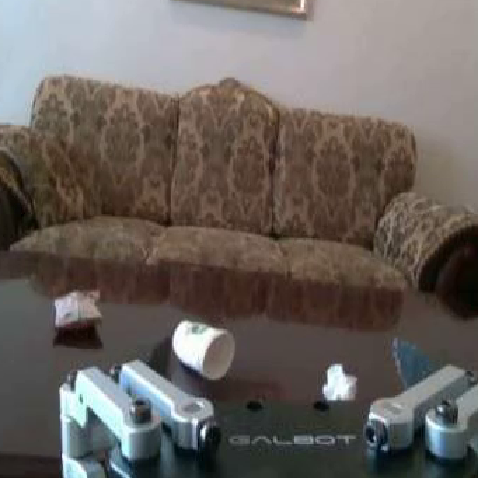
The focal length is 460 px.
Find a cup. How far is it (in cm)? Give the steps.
Location: (203, 346)
Edges: (172, 336), (232, 360)
Span in pixels = √((232 − 172)² + (360 − 336)²) = 65 px
Actual span ≈ 12.1 cm
Depth = focal length × actual span / span in pixels = 460 × 12.1 / 65 = 85.6 cm
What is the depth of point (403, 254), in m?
2.001
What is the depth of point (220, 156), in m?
2.403
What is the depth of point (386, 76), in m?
2.742
